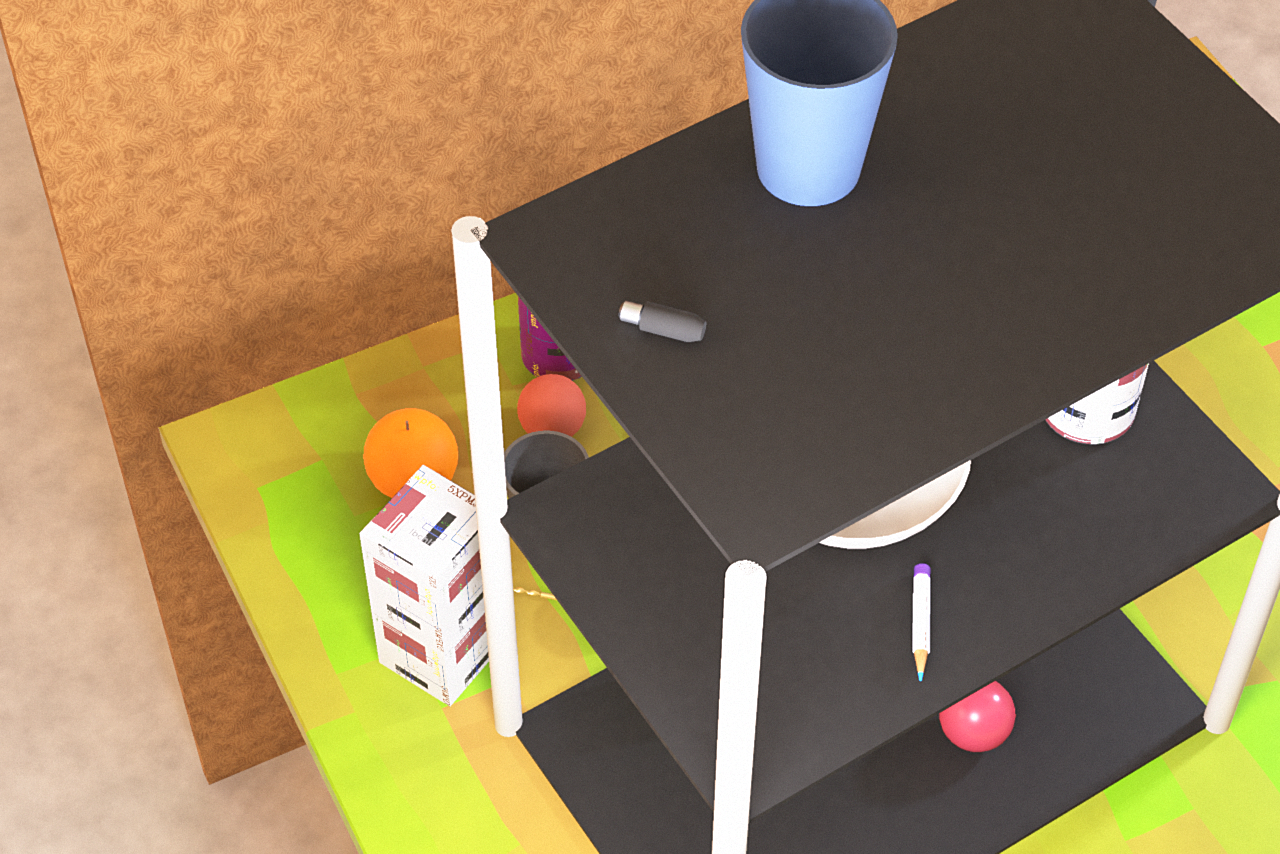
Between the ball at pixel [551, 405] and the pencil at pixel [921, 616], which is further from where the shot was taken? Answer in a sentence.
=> Of the pencil at pixel [921, 616] and the ball at pixel [551, 405], the one sitting further away is the ball.
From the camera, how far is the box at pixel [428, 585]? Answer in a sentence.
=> Seen from the camera, the box at pixel [428, 585] lies at a depth of 1.87 m.
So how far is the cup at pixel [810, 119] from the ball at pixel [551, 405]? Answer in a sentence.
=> Taking depth into account, the cup at pixel [810, 119] and the ball at pixel [551, 405] are 0.68 m apart.
